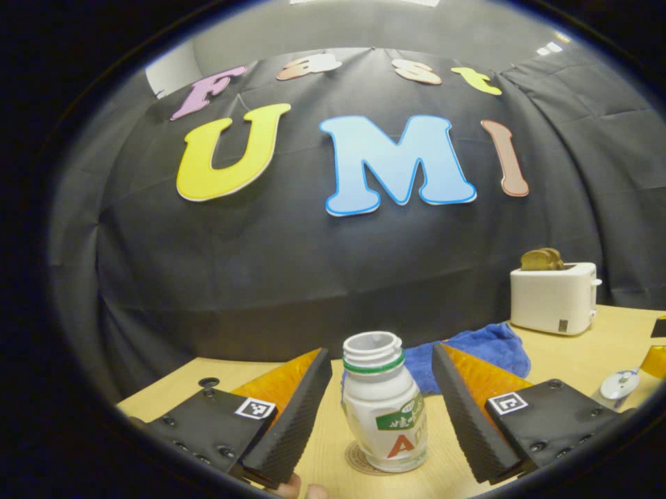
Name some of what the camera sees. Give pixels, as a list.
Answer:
- coaster (361,461)
- uncapped water bottle (384,412)

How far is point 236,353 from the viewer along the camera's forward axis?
47.0 centimetres

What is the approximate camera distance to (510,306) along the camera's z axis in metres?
0.43

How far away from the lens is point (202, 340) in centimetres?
47.5

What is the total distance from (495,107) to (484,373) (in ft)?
3.19

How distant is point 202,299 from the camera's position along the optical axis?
481 mm

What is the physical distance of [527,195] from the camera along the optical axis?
0.46 m

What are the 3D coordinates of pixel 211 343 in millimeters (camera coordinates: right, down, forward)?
(-336, 270, 474)

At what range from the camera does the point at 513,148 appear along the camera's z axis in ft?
1.57

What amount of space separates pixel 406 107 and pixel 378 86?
0.480ft

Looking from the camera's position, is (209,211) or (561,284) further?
(209,211)

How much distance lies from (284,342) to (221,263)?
0.830 feet

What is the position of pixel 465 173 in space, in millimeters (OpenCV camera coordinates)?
(337, -234, 477)

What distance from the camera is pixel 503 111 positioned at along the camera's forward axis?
0.50m

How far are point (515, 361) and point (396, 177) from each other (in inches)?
20.19

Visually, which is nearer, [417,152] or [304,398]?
[304,398]

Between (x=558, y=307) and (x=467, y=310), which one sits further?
(x=467, y=310)

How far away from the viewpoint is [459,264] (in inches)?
17.86
